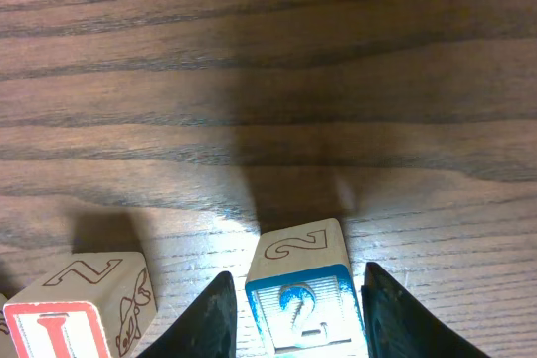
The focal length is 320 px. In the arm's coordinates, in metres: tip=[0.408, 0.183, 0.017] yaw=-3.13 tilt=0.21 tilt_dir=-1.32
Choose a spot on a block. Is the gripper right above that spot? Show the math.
Block: at (80, 314)
Spot straight below the gripper: (289, 295)
Offset right in the picture ≈ -0.061 m
Offset up in the picture ≈ -0.005 m
Picture right, in the arm's axes = (cos(yaw), sin(yaw)) = (cos(-3.13), sin(-3.13)) = (-1.000, -0.012)
Picture up, in the arm's axes = (-sin(yaw), cos(yaw)) = (0.012, -1.000)
Move = offset right × picture right + offset up × picture up = -0.061 × (-1.000, -0.012) + (-0.005) × (0.012, -1.000) = (0.061, 0.006) m
New position = tip + move = (0.408, 0.183) + (0.061, 0.006) = (0.469, 0.189) m
Distance to move = √(0.061² + 0.006²) = 0.061 m
Lined up (within 0.02 m)? 0.061 ≥ 0.02, so no
